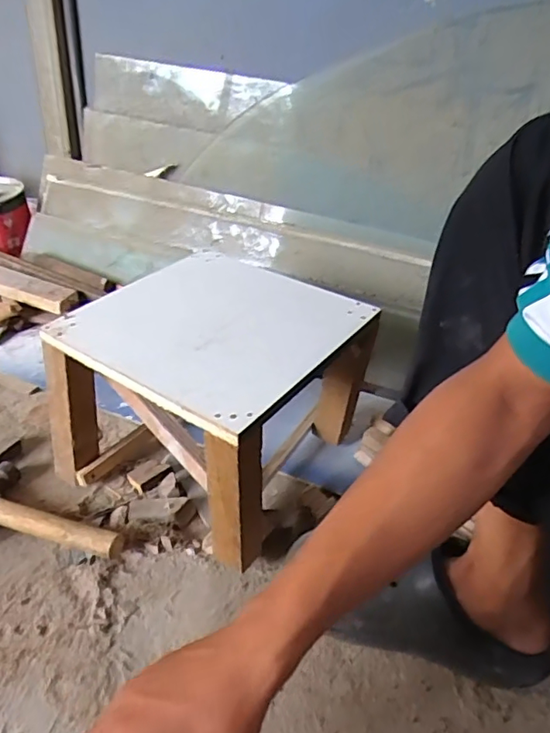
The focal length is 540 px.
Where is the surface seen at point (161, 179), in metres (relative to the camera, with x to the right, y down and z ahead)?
(-0.212, -0.350, 1.014)

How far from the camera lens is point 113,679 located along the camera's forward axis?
0.517 meters

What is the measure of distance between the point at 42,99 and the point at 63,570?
2.812 feet

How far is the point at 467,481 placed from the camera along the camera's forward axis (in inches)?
13.95

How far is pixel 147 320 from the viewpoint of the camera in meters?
0.606

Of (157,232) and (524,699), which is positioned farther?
(157,232)

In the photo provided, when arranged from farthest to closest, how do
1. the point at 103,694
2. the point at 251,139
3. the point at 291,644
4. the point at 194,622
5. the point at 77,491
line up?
1. the point at 251,139
2. the point at 77,491
3. the point at 194,622
4. the point at 103,694
5. the point at 291,644

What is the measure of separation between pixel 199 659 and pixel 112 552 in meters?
0.319

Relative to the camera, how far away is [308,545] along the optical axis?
334 mm

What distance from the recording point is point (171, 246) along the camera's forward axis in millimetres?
1009

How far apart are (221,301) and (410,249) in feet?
1.262

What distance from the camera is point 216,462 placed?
514 mm

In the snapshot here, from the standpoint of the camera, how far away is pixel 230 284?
68.4 centimetres

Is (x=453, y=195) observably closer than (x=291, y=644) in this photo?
No

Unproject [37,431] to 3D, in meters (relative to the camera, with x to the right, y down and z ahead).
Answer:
(-0.338, 0.092, 0.772)

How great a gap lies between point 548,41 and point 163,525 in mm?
833

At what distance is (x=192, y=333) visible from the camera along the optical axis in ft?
1.942

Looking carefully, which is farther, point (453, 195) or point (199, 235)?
point (199, 235)

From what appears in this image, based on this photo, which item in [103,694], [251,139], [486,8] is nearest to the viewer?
[103,694]

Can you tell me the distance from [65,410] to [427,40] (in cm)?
75.1

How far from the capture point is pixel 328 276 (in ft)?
3.028

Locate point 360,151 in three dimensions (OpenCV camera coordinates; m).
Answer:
(0.141, -0.355, 0.895)

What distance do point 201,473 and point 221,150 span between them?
0.619 m
